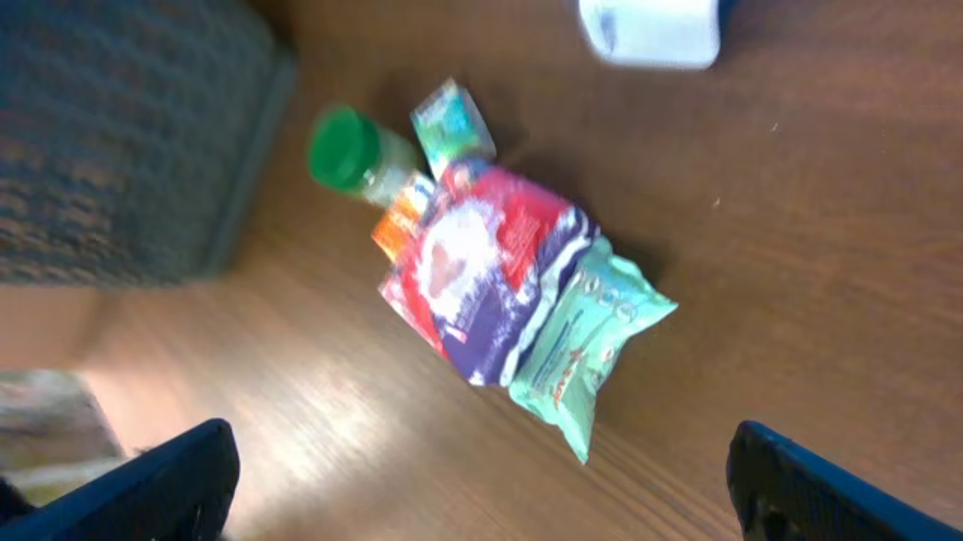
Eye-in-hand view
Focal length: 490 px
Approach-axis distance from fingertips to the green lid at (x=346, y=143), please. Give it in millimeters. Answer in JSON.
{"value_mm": 333}
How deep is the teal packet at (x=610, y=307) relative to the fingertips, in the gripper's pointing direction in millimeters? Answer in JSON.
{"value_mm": 184}
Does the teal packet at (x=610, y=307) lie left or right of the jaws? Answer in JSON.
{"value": "right"}
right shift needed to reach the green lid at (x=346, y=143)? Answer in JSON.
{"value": false}
